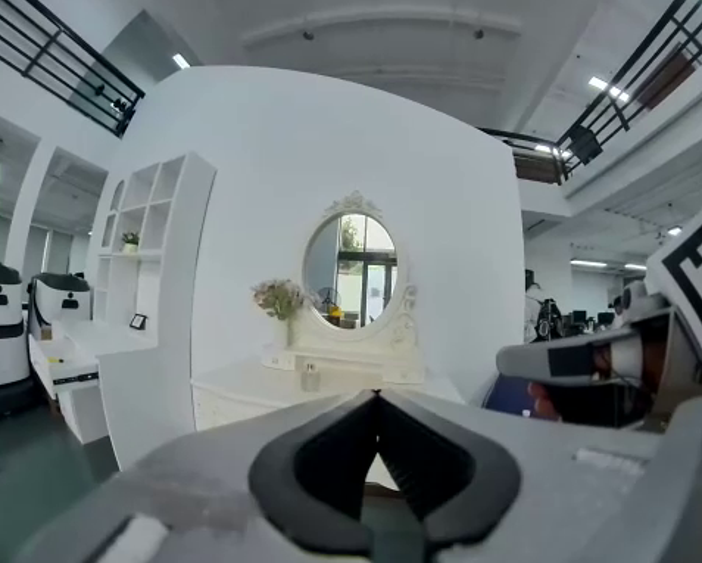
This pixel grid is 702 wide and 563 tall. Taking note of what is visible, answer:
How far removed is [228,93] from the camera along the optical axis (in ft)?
4.649

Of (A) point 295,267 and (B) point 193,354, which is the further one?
(B) point 193,354

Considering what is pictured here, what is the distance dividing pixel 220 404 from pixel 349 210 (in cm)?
96.2

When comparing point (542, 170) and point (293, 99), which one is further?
point (542, 170)

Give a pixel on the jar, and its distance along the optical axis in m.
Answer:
(309, 376), 0.734 m

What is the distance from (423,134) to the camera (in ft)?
3.465

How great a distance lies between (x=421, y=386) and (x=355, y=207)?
32.94 inches

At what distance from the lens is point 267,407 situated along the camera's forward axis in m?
0.621

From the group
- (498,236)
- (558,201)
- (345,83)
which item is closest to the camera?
(498,236)

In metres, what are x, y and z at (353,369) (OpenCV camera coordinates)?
(0.010, 0.387, 0.946)

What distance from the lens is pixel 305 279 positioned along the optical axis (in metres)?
1.075

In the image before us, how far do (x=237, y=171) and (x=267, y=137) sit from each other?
0.960 feet

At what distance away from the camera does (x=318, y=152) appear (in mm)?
1162

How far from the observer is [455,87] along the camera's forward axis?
3000 mm

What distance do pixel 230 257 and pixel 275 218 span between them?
1.160ft

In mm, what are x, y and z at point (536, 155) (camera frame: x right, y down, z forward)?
(2535, -1741, 2206)

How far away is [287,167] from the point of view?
3.917 ft

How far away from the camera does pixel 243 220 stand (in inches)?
47.94
